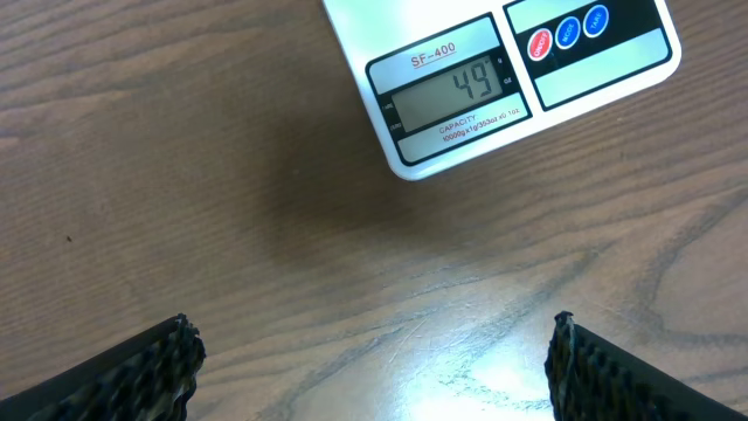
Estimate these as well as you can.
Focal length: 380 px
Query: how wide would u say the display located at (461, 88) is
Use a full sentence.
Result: The span of the display located at (461, 88) from edge to edge is 0.020 m.
